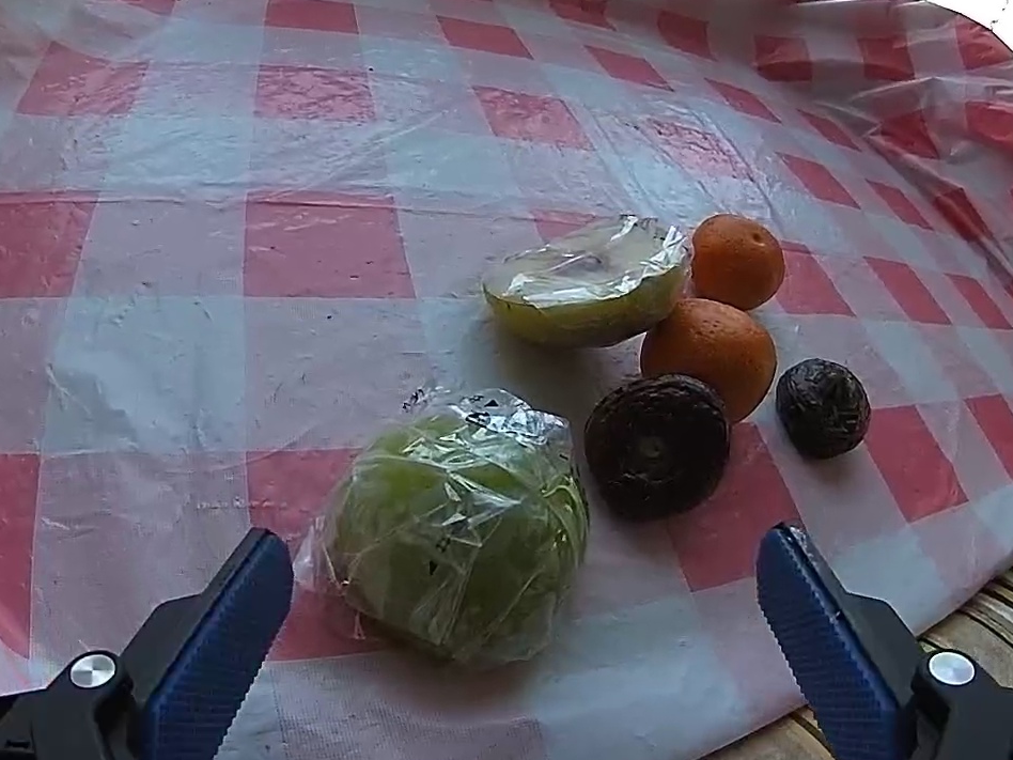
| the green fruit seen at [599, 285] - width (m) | 0.06 |
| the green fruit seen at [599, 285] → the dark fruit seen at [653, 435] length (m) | 0.05 |
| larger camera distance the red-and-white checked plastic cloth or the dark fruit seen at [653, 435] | red-and-white checked plastic cloth |
